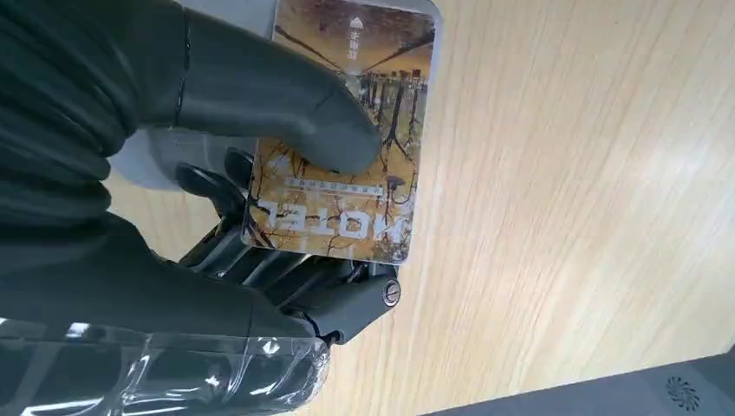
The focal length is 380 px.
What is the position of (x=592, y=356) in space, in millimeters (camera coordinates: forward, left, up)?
(351, -212, -138)

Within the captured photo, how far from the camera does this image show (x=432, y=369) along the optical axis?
11.59 inches

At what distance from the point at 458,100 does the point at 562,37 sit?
62mm

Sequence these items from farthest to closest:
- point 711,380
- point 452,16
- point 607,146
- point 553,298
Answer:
point 711,380, point 553,298, point 607,146, point 452,16

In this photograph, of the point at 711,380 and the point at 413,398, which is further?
the point at 711,380

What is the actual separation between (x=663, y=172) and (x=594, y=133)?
0.077m

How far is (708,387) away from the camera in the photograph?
1.000 meters

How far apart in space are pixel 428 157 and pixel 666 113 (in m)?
0.159

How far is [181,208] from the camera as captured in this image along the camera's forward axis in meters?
0.181

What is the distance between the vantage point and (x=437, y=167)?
0.673 ft

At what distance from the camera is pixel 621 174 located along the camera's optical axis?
0.246 metres

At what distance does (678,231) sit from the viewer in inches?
11.48

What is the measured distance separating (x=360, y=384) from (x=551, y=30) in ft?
0.849

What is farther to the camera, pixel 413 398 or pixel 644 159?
pixel 413 398

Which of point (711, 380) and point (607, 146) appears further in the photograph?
point (711, 380)

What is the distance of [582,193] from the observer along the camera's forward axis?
24.5 cm

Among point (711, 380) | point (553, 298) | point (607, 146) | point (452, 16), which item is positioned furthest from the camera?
point (711, 380)

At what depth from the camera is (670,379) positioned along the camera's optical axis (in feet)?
3.578

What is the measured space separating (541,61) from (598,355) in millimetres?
299

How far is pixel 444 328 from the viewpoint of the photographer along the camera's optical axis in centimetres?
27.5

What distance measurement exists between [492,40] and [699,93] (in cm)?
15.3

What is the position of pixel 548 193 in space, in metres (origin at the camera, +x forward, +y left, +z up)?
(0.237, -0.114, 0.011)

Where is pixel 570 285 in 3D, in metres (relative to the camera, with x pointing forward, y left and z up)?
(0.290, -0.158, -0.058)
